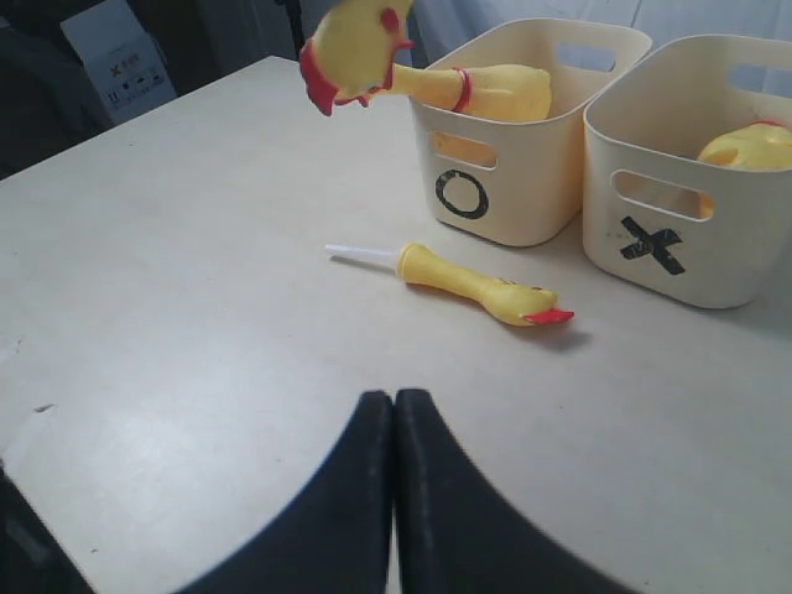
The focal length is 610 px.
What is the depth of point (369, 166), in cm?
78.4
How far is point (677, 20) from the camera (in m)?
0.77
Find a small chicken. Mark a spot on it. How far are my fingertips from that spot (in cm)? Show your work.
Where the fingertips would meet: at (391, 432), depth ~ 12.0 cm
Small chicken: at (355, 42), depth ~ 48.8 cm
Ahead = object depth - fingertip depth = 48.8 - 12.0 = 36.8 cm
Right of the fingertips ~ -3.0 cm
Down from the fingertips ~ -21.4 cm
Total distance = sqrt(ahead**2 + right**2 + down**2) = sqrt(36.8**2 + (-3.0)**2 + (-21.4)**2) = 42.7 cm
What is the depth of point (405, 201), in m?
0.71
